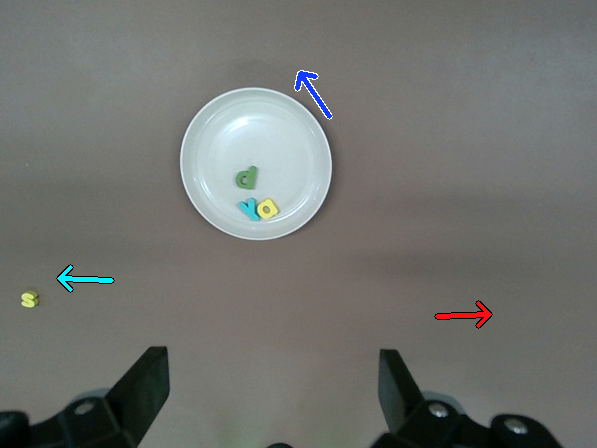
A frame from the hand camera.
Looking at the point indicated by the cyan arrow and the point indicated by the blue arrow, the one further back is the point indicated by the cyan arrow.
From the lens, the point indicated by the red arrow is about 54.8 centimetres away.
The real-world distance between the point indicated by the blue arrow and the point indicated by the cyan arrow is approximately 47.4 centimetres.
